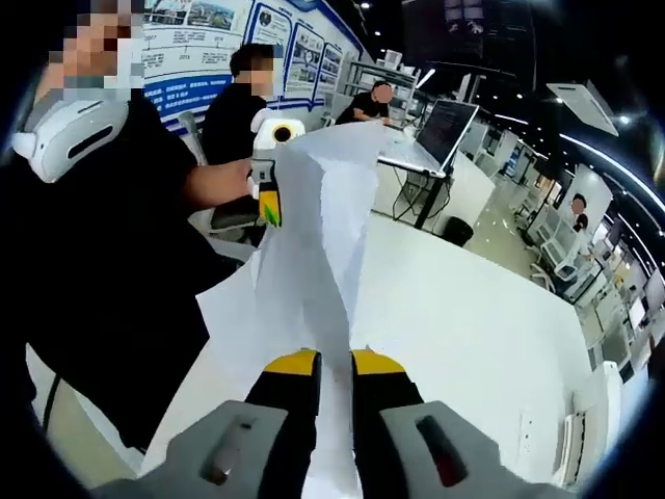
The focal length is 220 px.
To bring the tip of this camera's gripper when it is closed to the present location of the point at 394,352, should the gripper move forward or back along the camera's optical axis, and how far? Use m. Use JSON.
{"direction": "forward", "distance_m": 0.188}

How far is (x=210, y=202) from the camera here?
420 millimetres

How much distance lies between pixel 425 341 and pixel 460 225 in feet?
6.068

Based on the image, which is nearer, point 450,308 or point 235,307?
point 235,307

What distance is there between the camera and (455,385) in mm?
279

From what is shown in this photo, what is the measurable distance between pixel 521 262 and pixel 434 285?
3358 mm

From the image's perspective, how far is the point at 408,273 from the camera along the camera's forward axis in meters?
0.475

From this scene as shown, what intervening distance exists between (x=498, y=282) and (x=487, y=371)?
0.353 metres

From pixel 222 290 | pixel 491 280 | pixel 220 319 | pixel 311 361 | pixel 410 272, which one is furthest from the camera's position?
pixel 491 280

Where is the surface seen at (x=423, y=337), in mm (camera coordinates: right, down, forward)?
(161, 150, 349)

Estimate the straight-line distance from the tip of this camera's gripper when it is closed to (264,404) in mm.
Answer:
78

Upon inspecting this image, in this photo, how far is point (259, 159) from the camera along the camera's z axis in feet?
0.892

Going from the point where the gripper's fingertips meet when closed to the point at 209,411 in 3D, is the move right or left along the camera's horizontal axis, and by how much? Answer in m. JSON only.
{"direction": "left", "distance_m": 0.163}

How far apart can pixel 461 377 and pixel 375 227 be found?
43.9 cm

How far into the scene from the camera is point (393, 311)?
1.257ft

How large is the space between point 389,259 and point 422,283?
96 millimetres

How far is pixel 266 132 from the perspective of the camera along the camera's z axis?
25.5cm

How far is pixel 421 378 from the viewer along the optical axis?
0.933ft

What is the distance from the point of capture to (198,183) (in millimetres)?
394

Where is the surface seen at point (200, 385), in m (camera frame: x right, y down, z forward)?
(-0.171, 0.170, 0.206)

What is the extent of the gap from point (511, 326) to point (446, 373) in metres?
0.294

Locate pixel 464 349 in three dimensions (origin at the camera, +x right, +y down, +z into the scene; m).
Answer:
(0.255, 0.187, 0.339)

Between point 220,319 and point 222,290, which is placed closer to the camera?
point 220,319

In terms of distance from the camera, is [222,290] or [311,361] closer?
[311,361]

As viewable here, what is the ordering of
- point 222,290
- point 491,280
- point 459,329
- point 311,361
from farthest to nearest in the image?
point 491,280 > point 459,329 > point 222,290 > point 311,361

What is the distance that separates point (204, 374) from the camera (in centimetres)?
21.8

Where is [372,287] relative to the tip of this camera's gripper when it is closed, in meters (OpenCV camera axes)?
(0.065, 0.011, 0.291)
